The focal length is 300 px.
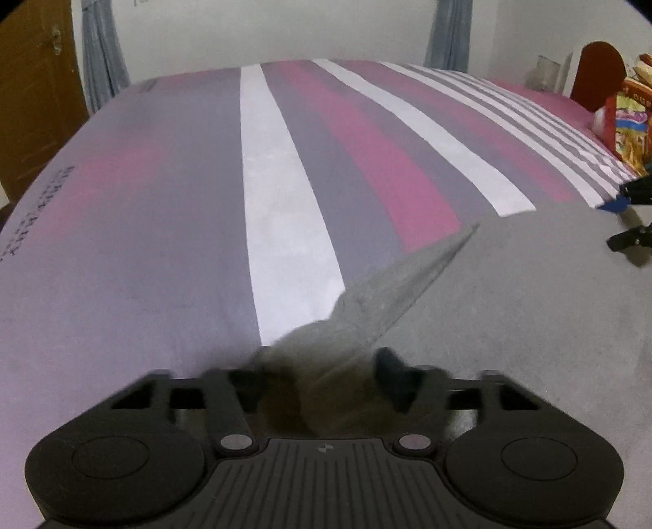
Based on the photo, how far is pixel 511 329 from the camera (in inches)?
5.89

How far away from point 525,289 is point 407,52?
5.896 feet

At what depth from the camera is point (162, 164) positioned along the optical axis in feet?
0.848

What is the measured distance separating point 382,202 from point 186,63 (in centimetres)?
152.1

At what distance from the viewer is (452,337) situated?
14.7 cm

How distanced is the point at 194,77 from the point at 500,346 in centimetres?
81.9

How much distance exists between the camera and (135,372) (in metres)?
0.128

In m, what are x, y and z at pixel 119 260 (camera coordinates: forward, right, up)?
(0.174, -0.140, 0.019)

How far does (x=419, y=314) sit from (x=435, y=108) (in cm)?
41.2

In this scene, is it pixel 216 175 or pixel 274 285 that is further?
pixel 216 175

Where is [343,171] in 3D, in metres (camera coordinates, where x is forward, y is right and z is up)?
(0.250, 0.018, 0.102)

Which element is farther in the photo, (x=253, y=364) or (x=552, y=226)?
(x=552, y=226)

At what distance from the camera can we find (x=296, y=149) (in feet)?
0.901

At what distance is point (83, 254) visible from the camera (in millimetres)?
177

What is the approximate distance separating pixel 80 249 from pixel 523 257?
0.340 meters

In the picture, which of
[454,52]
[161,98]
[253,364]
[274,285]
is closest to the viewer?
[253,364]

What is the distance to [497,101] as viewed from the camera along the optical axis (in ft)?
1.727

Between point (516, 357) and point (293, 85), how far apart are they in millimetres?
537

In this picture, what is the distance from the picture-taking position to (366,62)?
69.1 centimetres

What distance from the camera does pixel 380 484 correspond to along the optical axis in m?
0.049

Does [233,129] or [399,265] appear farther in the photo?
[233,129]

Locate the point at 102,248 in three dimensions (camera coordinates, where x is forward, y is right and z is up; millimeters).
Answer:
(181, -164, 30)

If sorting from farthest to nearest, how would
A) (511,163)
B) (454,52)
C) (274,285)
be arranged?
1. (454,52)
2. (511,163)
3. (274,285)
